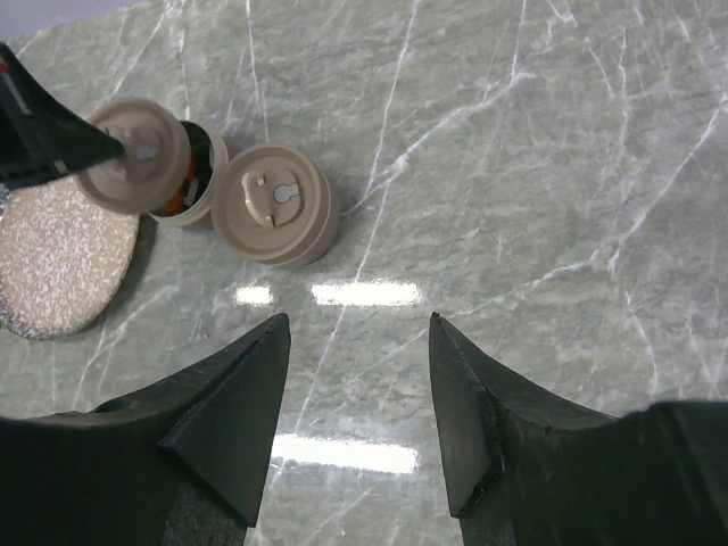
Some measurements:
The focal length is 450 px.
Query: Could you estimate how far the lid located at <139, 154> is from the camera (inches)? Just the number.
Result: 16.8
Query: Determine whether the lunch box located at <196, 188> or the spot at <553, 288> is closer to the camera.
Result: spot at <553, 288>
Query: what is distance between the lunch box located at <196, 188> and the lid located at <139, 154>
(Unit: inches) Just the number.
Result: 2.6
